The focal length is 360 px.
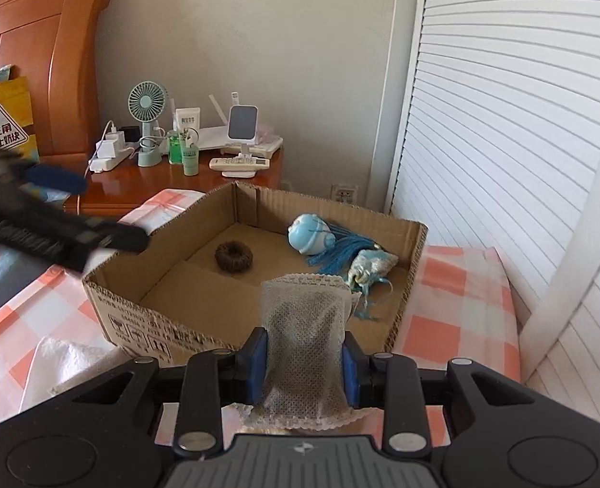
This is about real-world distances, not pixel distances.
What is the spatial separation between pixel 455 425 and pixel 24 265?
0.731 metres

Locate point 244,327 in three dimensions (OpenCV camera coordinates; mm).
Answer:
(-51, 76, 322)

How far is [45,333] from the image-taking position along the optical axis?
30.1 centimetres

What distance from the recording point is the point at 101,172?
766 millimetres

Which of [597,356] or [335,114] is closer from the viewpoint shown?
[597,356]

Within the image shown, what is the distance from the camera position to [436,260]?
17.63 inches

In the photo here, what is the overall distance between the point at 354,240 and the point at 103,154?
2.230 ft

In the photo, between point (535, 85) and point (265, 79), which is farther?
point (265, 79)

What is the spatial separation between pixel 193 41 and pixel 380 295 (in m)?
0.840

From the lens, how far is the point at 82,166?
766 millimetres

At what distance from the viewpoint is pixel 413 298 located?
0.386m

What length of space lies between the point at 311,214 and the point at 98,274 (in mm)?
240

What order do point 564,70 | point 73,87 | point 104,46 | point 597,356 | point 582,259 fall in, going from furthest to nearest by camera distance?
point 104,46 > point 73,87 > point 564,70 > point 582,259 > point 597,356

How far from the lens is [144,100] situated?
0.739m

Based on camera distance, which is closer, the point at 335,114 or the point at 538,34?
the point at 538,34

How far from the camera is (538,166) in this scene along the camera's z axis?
36.6 cm

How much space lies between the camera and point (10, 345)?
0.908ft

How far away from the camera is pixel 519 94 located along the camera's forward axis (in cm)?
39.2

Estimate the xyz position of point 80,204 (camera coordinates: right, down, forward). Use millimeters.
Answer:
(-462, -86, 648)

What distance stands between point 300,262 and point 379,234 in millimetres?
98

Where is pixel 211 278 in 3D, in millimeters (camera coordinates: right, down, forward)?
(-95, 37, 374)

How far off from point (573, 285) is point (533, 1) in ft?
1.197

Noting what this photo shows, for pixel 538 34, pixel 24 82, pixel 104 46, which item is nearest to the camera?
pixel 538 34
